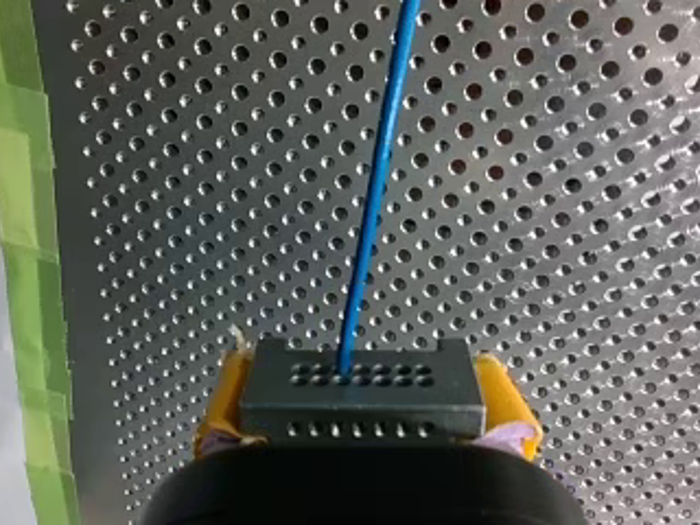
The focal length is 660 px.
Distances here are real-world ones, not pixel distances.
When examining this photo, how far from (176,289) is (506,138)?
228 millimetres

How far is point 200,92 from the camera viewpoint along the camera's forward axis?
14.06 inches

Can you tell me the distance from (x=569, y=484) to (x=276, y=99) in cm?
32.3

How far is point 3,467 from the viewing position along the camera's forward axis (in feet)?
1.85

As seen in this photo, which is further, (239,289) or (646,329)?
(239,289)

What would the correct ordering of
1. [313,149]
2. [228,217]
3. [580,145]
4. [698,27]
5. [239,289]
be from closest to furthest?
1. [698,27]
2. [580,145]
3. [313,149]
4. [228,217]
5. [239,289]

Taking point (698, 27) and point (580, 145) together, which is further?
point (580, 145)

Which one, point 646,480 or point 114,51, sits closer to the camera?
point 114,51

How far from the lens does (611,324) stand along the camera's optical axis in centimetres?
38.5

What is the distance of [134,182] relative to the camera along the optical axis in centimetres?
39.3

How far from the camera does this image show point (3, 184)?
41.2 cm

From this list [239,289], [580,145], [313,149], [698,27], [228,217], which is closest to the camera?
[698,27]

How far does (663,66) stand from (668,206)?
2.87 inches

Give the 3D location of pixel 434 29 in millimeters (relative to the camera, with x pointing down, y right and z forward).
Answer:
(-112, 40, 320)

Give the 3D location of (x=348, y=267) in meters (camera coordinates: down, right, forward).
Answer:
(0.003, -0.001, 0.397)

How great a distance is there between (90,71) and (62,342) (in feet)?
0.67

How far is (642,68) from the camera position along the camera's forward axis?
1.025 ft

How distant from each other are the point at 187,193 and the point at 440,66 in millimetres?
164

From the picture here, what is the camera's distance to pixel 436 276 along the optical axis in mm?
389

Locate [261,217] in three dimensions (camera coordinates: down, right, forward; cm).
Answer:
(-2.6, -5.2, 39.0)

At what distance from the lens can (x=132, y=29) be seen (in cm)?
34.8

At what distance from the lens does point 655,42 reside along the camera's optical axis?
0.31m

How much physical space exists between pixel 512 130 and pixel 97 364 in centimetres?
33.2
